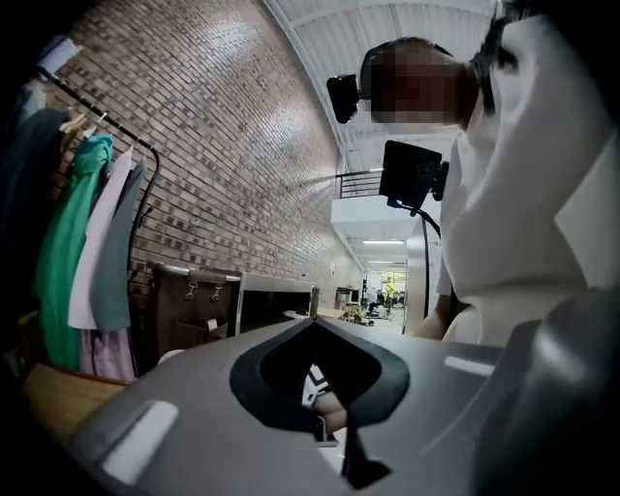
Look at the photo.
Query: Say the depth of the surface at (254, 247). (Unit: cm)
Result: 128.0
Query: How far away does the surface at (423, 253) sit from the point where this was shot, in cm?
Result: 114.1
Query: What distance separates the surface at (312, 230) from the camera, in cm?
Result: 239.3
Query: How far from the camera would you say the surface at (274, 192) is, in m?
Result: 1.523
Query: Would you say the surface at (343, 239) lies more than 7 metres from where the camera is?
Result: No.
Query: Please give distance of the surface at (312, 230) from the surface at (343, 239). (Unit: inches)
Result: 81.6
